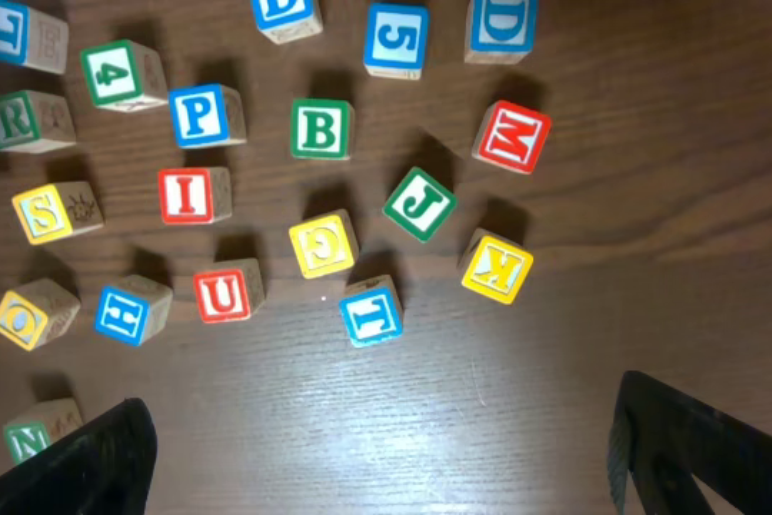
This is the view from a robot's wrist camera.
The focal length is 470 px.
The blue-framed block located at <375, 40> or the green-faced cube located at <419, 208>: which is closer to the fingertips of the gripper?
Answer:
The green-faced cube
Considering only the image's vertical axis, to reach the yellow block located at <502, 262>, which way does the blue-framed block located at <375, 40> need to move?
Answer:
Down
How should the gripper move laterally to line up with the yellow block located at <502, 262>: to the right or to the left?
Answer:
Right
